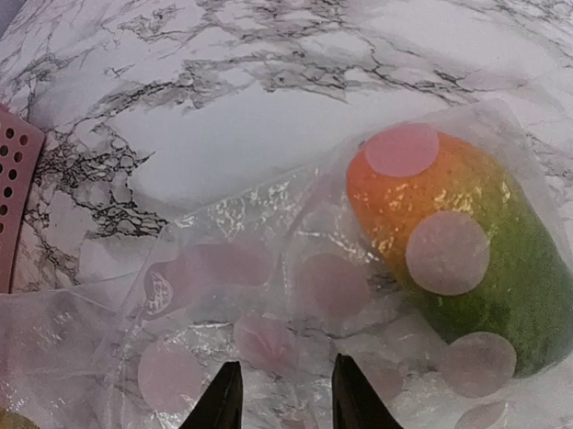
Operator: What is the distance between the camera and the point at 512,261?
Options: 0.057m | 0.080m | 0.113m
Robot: 0.080m
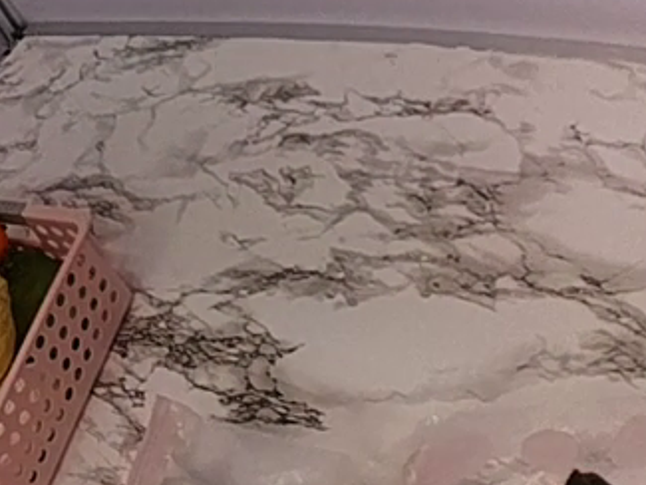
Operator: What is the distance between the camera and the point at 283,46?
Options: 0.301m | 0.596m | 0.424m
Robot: 0.596m
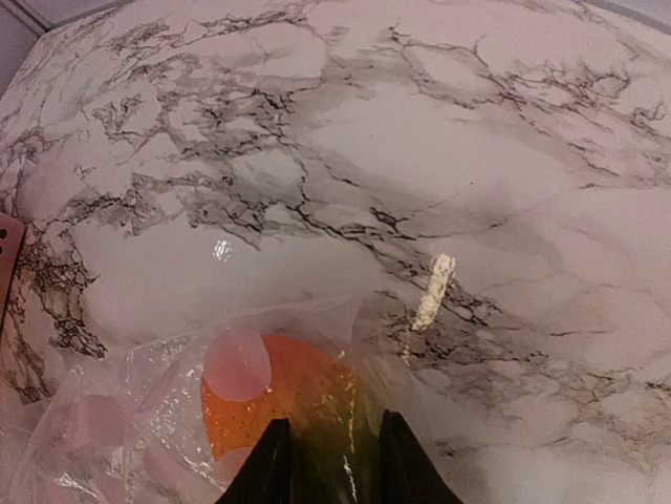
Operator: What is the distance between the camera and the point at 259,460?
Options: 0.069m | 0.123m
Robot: 0.069m
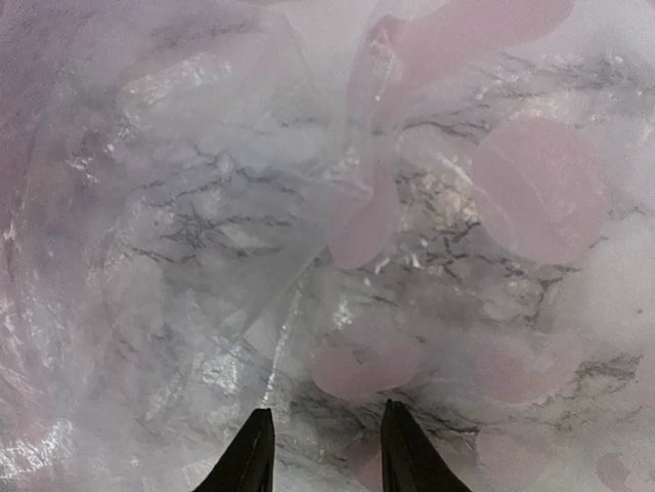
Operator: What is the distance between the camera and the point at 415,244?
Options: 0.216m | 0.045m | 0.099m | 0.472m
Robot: 0.099m
